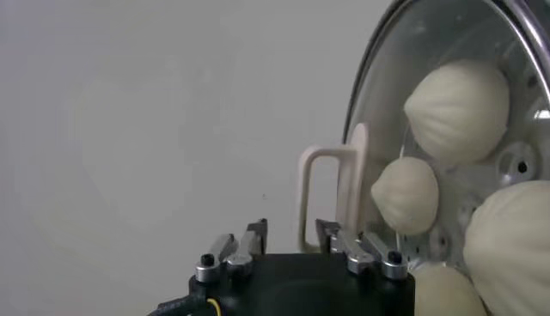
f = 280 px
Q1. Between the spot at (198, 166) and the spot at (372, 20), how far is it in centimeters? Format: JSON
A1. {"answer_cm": 42.2}

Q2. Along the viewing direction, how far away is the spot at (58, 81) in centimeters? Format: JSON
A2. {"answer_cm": 53.1}

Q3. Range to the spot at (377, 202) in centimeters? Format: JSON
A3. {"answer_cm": 28.7}

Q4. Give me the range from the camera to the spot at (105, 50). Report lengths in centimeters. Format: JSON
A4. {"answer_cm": 52.6}

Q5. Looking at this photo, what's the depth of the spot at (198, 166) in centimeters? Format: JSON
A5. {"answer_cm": 53.4}

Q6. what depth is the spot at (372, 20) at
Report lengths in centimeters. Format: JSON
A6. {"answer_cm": 51.6}

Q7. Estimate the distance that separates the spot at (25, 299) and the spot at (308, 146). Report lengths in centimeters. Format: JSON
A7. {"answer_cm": 63.8}

